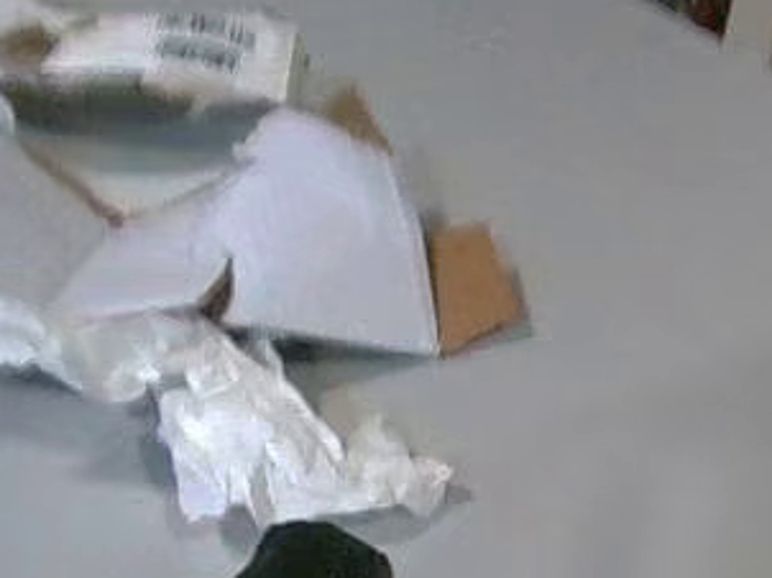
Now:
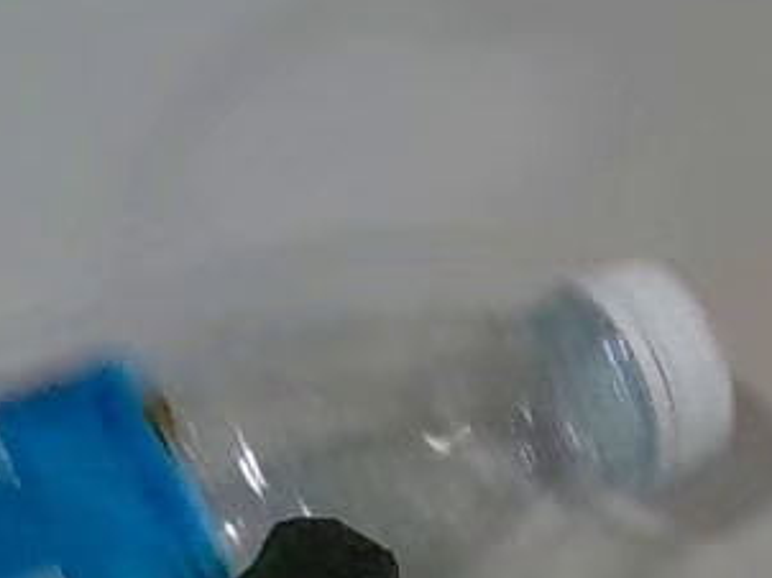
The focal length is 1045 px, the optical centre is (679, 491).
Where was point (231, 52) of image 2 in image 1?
out of view
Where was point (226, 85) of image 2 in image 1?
out of view
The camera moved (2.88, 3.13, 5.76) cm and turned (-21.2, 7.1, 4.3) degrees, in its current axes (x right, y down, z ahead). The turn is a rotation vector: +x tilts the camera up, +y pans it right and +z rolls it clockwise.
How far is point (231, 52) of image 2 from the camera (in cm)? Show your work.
In image 1: out of view, so can't triangulate
Depth by eye ≈ 18.8 cm
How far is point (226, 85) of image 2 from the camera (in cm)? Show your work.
In image 1: out of view, so can't triangulate
Depth by eye ≈ 18.4 cm
